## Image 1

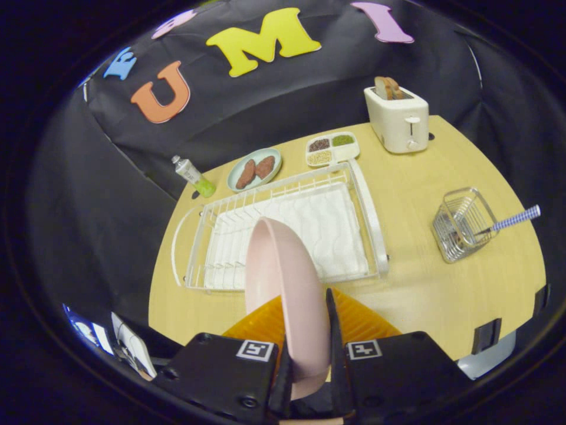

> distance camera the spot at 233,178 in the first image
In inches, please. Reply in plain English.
Somewhere near 26.7 in.
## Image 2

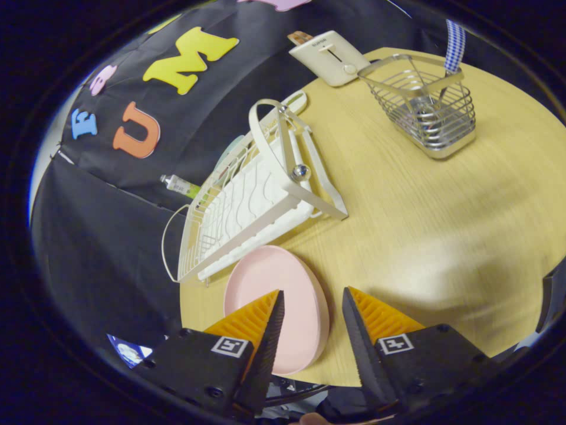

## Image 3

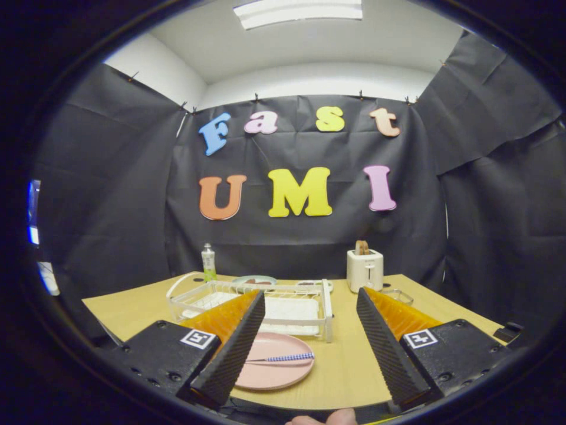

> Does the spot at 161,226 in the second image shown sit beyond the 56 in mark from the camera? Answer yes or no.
no
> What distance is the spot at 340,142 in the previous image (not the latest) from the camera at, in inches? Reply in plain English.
I'd estimate 10.5 in.
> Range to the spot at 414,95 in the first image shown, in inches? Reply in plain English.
The camera is 11.5 in from the spot at 414,95 in the first image shown.
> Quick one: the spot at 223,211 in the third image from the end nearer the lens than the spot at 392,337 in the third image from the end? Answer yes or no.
no
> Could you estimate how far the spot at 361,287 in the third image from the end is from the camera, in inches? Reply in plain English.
10.8 in, roughly.
